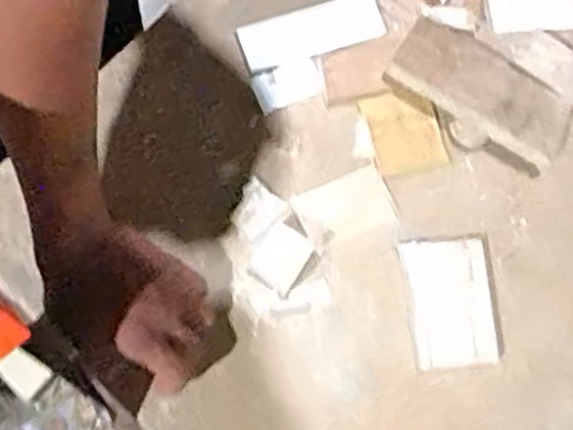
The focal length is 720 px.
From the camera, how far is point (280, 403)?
21.64 inches

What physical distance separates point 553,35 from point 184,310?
0.392 m

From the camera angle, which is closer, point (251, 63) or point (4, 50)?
point (4, 50)

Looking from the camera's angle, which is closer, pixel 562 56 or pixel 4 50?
pixel 4 50

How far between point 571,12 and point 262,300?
370mm

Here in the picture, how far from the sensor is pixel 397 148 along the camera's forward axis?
597 millimetres

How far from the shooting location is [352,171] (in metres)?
0.594

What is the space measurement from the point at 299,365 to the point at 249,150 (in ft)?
0.588

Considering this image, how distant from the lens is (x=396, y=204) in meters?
0.587

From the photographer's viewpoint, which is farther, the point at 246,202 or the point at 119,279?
the point at 246,202

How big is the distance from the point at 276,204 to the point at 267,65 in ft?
0.393

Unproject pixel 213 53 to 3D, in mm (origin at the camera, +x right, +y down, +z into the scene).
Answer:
(-62, -137, 612)

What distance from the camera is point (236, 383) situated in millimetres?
555

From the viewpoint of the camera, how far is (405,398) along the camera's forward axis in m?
0.548

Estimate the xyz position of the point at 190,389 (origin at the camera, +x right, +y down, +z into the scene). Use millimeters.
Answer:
(-74, 134, 552)

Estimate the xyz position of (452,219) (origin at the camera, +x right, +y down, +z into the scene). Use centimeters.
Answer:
(13.4, 0.4, 58.5)

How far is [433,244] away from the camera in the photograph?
57.7 centimetres

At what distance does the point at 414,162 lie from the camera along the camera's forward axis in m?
0.595

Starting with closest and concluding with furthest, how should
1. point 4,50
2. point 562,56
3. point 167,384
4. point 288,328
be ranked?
point 4,50, point 167,384, point 288,328, point 562,56

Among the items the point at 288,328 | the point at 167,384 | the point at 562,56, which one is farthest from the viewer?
the point at 562,56

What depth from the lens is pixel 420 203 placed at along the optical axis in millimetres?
586

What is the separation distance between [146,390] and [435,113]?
321 mm

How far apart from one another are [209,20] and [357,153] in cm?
17.3
